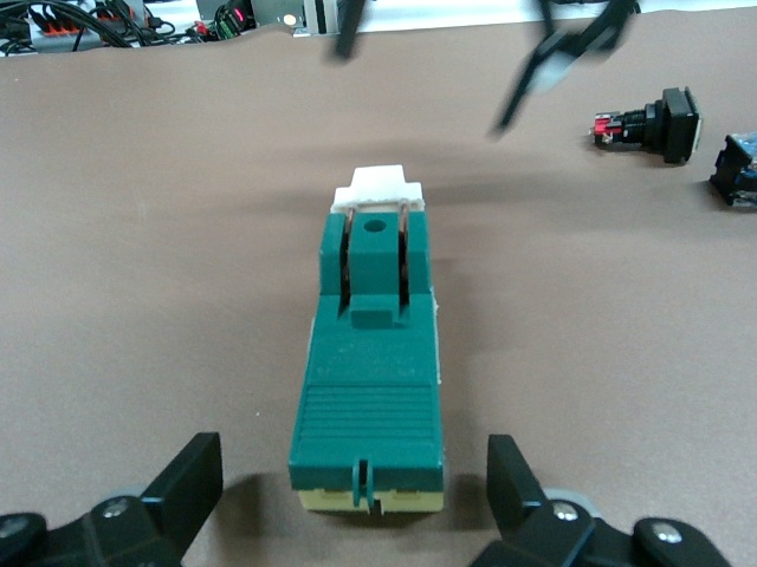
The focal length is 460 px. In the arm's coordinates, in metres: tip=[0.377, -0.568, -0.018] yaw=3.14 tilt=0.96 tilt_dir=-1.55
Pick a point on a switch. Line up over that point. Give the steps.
Switch: at (373, 367)
Going straight down, the gripper lands at: (353, 461)
Gap right in the picture ~ 0.010 m
Gap up in the picture ~ 0.011 m
Picture right, in the arm's axes = (cos(yaw), sin(yaw)) = (cos(3.14), sin(3.14)) = (-1.000, 0.002)
Picture up, in the arm's axes = (-sin(yaw), cos(yaw)) = (-0.002, -1.000)
Move = gap right * picture right + gap up * picture up = 0.010 * (-1.000, 0.002) + 0.011 * (-0.002, -1.000) = (-0.010, -0.011) m
Target = tip + move = (0.377, -0.568) + (-0.010, -0.011) = (0.367, -0.579) m
Distance to move = sqrt((-0.010)**2 + (-0.011)**2) = 0.015 m
Already lined up (within 0.02 m)? 0.015 < 0.02, so yes
